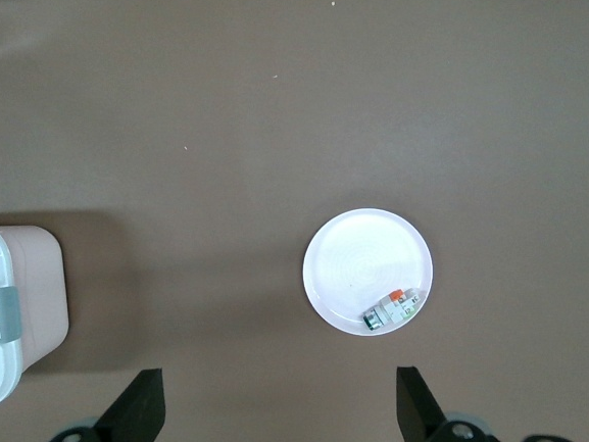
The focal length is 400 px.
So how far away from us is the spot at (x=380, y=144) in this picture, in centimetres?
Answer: around 56.3 centimetres
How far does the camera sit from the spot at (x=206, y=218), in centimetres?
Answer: around 59.4 centimetres
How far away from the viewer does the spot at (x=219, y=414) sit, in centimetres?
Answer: around 61.1 centimetres
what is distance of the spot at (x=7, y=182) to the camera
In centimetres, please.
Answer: around 62.0 centimetres
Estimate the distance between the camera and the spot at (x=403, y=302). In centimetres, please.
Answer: around 54.2 centimetres
